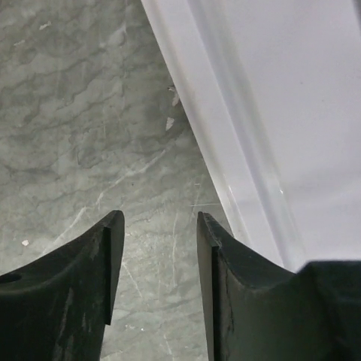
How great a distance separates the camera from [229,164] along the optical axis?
17.6 centimetres

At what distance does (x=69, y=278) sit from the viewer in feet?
0.247

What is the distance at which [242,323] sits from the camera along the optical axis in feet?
0.181

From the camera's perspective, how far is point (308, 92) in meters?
0.163

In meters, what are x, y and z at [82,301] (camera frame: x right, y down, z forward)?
(-0.025, 0.031, 0.084)

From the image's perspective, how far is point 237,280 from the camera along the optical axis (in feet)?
0.232

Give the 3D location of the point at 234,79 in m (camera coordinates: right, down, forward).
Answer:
(0.027, -0.050, 0.163)

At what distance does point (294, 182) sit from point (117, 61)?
0.116 m

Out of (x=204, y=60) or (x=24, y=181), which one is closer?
(x=204, y=60)

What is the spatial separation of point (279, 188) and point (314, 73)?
0.060 m

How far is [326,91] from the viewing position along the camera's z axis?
16.3cm

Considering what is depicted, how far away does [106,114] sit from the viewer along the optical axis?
0.599 ft

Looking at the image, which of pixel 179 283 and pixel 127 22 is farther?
pixel 179 283

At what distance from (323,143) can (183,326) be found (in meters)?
0.143

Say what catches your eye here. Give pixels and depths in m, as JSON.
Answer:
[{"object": "white plastic tray", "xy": [314, 113], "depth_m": 0.166}]

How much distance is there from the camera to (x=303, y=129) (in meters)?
0.168

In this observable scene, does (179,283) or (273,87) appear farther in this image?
(179,283)

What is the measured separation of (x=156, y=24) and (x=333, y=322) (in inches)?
6.58
